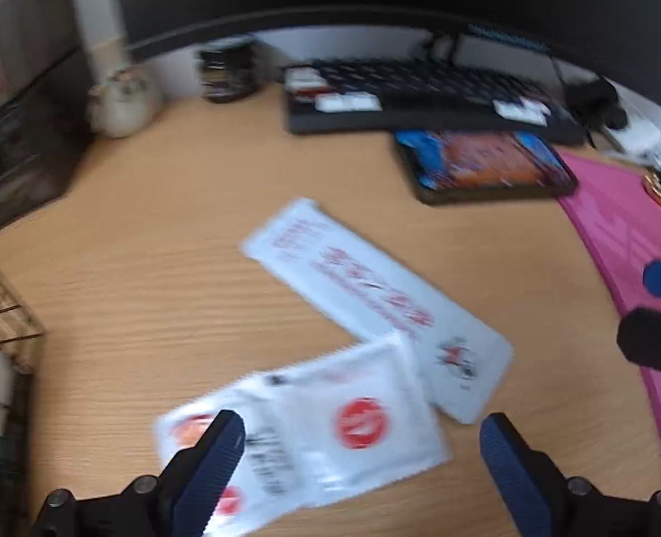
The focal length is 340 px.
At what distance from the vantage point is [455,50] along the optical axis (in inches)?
12.09

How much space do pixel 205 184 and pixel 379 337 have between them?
0.551 ft

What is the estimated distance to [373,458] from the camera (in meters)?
0.125

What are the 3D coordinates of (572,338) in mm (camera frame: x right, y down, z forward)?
(139, 36, 158)

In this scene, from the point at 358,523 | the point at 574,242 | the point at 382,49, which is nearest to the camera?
the point at 358,523

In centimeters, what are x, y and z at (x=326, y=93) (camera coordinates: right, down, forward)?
(-0.6, -15.1, 26.5)

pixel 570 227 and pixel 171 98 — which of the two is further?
pixel 171 98

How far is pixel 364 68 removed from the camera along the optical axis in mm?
289

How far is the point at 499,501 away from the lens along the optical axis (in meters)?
0.111

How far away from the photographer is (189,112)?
12.31 inches

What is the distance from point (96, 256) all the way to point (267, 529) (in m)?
0.203

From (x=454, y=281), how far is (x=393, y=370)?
0.065 meters

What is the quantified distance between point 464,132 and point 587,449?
0.803ft

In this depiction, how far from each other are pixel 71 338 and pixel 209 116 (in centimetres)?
23.8

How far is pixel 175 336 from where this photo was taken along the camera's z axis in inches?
6.44

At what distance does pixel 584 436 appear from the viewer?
123 mm

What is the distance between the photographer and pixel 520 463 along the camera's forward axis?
71mm

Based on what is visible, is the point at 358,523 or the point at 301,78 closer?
the point at 358,523

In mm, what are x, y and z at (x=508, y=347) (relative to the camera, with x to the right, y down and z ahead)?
(92, 39, 155)

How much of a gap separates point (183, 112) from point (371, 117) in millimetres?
202

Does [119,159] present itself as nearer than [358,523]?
No

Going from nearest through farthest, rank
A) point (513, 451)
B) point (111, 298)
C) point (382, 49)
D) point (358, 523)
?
point (513, 451) < point (358, 523) < point (111, 298) < point (382, 49)

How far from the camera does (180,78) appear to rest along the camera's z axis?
0.321 metres
